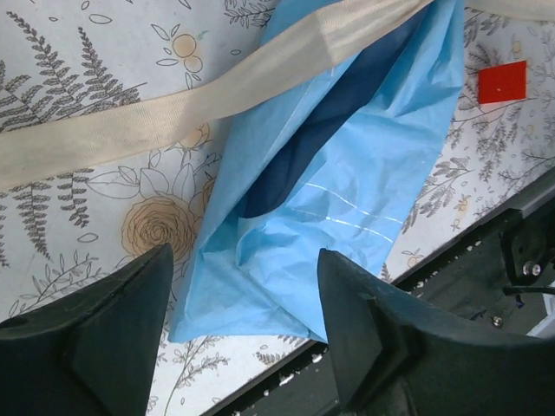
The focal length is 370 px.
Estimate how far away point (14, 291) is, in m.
0.177
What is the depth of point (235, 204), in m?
0.178
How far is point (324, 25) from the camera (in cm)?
15.4
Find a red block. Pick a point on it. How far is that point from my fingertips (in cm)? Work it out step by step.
Where the fingertips would meet: at (245, 259), depth ≈ 14.9 cm
Red block: at (502, 80), depth ≈ 26.3 cm
Forward = object depth − fingertip depth = 26.3 − 14.9 = 11.4 cm
Right of the fingertips ≈ 18.2 cm
Down from the fingertips ≈ -11.3 cm
Total distance = √(forward² + right² + down²) = √(11.4² + 18.2² + (-11.3)²) = 24.3 cm
